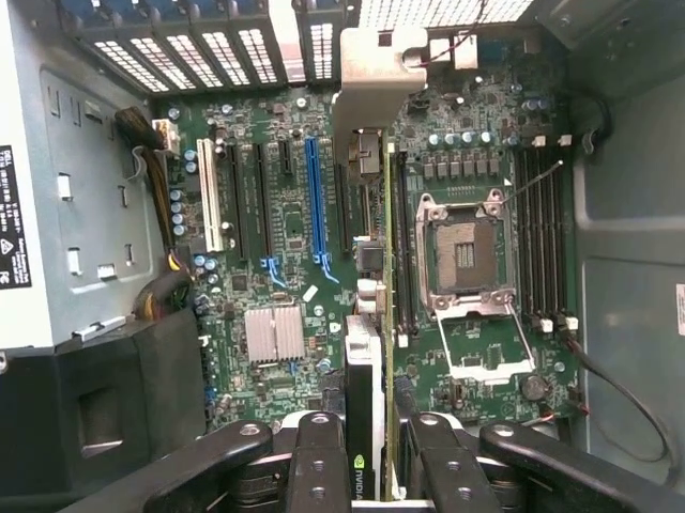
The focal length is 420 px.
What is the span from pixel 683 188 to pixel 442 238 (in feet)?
0.50

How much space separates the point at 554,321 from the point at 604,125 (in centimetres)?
14.9

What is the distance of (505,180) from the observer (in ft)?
1.11

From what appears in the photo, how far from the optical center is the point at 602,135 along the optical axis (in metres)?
0.30

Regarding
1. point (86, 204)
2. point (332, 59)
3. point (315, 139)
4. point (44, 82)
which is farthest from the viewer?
point (315, 139)

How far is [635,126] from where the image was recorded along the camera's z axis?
271mm

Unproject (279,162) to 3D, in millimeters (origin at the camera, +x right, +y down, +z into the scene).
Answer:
(-48, -78, 332)

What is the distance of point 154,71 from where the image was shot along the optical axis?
278mm

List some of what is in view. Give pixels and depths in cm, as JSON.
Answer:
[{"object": "empty CPU socket", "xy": [468, 251], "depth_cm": 33.9}]

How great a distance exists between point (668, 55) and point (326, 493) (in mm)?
295

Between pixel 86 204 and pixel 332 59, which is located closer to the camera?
pixel 86 204

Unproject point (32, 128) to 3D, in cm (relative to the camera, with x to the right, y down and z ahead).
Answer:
(-14.4, -6.2, 19.4)

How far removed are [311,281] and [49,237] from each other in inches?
7.23

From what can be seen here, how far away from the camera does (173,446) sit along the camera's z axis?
0.26m

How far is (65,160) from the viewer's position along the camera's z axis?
217mm

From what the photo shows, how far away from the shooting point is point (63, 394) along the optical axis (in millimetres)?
196

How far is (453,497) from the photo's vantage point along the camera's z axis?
0.07 m

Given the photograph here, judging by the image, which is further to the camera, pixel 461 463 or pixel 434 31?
pixel 434 31
